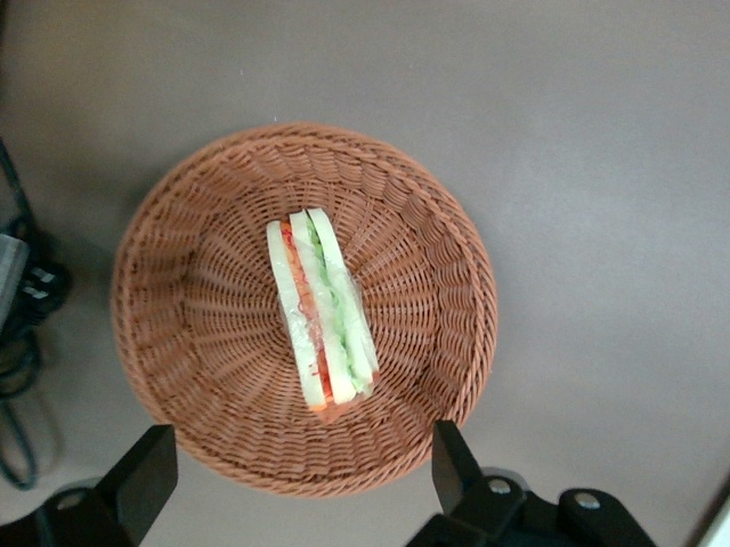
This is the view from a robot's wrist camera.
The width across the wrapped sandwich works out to 5.0 cm.
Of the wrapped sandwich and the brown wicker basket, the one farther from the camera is the brown wicker basket.
